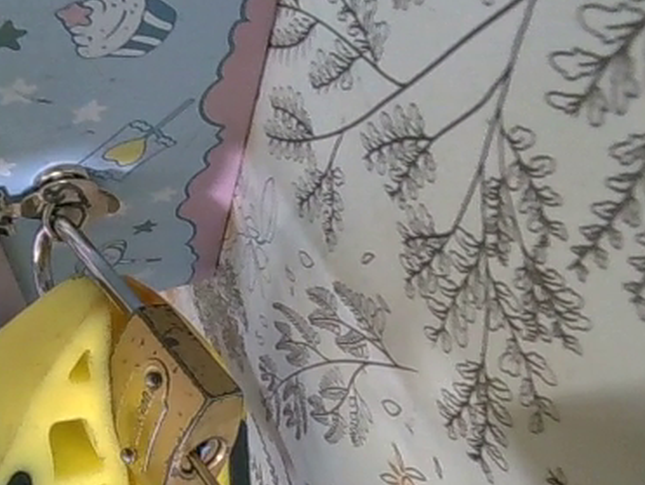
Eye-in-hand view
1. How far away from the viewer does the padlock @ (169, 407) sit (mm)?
Roughly 112 mm.
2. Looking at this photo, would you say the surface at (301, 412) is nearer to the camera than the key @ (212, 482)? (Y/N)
N.
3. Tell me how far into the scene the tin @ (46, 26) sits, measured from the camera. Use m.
Roughly 0.109 m.
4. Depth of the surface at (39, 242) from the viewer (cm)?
Roughly 14.9 cm.
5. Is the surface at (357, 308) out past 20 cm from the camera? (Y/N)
N.
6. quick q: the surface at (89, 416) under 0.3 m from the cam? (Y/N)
Y.
